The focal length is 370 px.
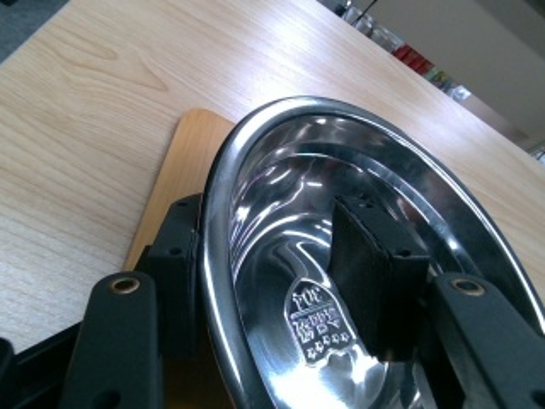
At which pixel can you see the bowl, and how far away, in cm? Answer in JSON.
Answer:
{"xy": [353, 161], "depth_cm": 16.7}

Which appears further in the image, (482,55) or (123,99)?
(482,55)

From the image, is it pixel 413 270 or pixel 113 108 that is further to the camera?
pixel 113 108

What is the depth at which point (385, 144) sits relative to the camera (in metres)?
0.165

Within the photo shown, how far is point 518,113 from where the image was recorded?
1657 millimetres

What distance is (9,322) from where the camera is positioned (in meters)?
0.091

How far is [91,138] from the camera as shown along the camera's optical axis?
13.2cm

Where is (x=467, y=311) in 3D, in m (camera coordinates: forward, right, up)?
(0.065, 0.033, -0.018)

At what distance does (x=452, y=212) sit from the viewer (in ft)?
0.562

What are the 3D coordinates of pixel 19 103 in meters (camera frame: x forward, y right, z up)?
(0.123, -0.090, 0.036)

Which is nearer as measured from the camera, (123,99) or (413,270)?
(413,270)

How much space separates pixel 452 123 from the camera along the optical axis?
33.6 cm

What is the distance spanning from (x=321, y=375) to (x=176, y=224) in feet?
0.218

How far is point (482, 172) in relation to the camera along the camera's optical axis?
12.39 inches

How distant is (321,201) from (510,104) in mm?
1820

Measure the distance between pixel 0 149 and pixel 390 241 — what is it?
120mm

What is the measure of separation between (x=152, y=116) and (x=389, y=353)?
12.5 centimetres

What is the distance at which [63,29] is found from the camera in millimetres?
151
